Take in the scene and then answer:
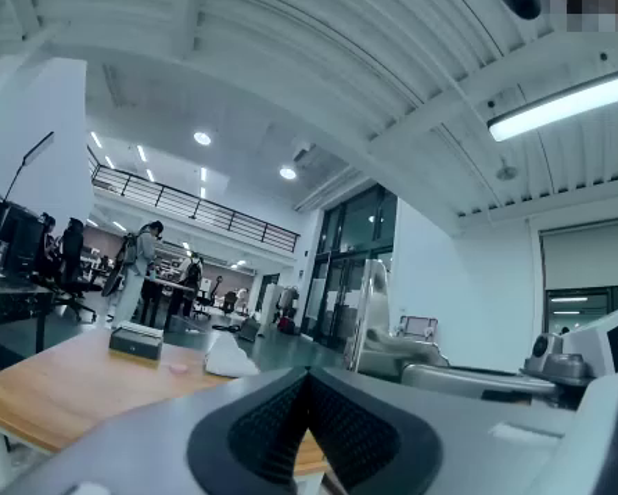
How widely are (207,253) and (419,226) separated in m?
7.103

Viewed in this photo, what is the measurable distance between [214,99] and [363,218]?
18.263 ft

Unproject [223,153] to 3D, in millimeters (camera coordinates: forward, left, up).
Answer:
(6991, 3062, 3459)

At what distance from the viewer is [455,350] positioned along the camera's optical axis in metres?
2.574

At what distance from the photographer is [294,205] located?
8.490 m

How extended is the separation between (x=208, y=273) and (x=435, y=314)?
7.372 meters

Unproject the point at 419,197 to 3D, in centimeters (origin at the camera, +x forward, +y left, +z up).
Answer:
(257.9, -145.7, 67.7)

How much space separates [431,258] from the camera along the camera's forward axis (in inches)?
138.89

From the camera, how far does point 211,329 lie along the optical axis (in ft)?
13.947

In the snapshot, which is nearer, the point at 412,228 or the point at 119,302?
the point at 119,302

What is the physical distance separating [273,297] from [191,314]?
9.671 feet

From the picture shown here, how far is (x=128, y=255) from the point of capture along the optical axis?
232.2 centimetres

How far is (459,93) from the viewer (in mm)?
1270

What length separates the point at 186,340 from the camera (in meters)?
2.933

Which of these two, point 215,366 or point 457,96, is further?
point 457,96

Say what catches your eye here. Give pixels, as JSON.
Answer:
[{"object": "bracket", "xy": [372, 312]}]

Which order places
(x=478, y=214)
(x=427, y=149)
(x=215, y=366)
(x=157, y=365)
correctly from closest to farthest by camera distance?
(x=157, y=365) < (x=215, y=366) < (x=427, y=149) < (x=478, y=214)

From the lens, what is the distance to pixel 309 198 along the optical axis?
25.662ft
